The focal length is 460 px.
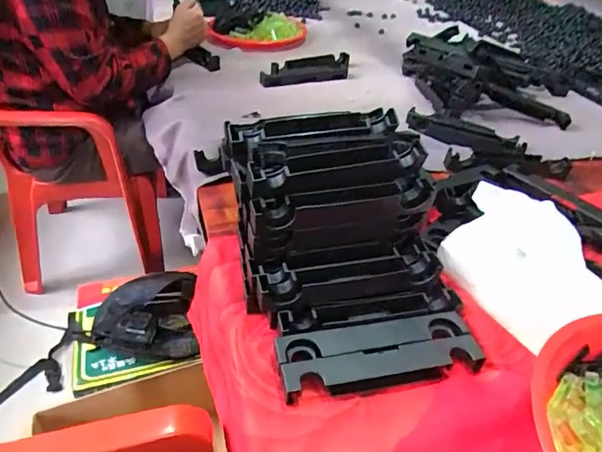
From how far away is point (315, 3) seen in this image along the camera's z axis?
4.935ft

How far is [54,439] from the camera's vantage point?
40.5 cm

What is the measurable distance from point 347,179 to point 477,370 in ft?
0.746

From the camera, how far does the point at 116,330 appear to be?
961 mm

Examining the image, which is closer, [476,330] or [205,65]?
[476,330]

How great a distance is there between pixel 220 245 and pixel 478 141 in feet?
1.702

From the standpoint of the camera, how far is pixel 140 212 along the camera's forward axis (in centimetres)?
114.1

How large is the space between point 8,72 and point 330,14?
1007 millimetres

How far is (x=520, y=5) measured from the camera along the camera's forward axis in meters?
1.686

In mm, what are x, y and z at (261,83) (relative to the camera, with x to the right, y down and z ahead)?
(-85, -302, 980)

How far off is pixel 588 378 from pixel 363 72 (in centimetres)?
83.8

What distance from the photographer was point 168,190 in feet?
5.527

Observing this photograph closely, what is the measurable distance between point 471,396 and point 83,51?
0.833 meters

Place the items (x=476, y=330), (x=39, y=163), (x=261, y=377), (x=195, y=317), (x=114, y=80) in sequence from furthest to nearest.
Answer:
(x=39, y=163), (x=114, y=80), (x=195, y=317), (x=476, y=330), (x=261, y=377)

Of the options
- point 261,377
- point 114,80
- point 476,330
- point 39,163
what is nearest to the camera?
point 261,377

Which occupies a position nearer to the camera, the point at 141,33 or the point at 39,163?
the point at 39,163

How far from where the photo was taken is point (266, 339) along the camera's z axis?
0.476 m

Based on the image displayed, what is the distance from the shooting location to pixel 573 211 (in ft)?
2.111

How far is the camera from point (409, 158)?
509 millimetres

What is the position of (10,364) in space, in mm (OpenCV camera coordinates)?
(-653, 311, 1032)

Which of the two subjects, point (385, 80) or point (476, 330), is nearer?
point (476, 330)

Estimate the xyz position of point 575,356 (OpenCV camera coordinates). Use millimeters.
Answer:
(243, 115, 421)

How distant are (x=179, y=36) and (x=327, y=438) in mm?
960
